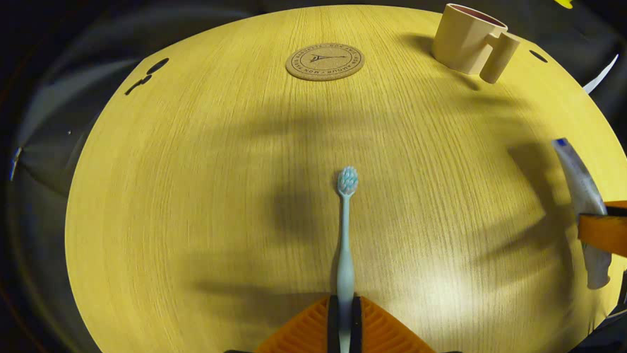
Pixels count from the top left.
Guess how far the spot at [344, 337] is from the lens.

0.099m

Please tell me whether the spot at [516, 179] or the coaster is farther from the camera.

The coaster

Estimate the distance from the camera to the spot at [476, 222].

0.134m

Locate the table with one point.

[193, 176]

